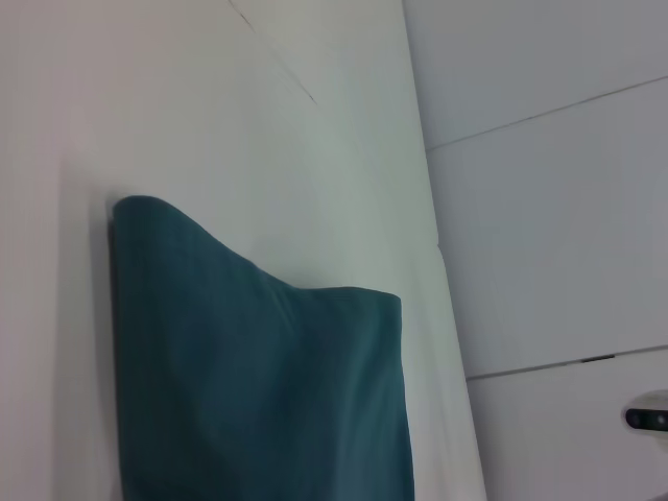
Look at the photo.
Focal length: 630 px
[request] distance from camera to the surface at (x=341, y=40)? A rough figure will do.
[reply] Approx. 73 centimeters.
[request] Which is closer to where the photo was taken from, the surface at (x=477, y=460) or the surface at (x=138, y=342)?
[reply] The surface at (x=138, y=342).
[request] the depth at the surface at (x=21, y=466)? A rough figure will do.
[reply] Approx. 21 centimeters.
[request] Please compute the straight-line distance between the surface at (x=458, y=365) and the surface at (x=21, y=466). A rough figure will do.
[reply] Approx. 75 centimeters.
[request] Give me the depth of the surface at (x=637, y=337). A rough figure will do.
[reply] Approx. 87 centimeters.
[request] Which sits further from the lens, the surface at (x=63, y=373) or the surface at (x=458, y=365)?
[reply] The surface at (x=458, y=365).
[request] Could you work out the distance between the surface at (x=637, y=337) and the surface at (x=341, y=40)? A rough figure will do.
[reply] Approx. 56 centimeters.
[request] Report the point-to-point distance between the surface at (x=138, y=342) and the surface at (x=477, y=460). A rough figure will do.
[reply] Approx. 70 centimeters.
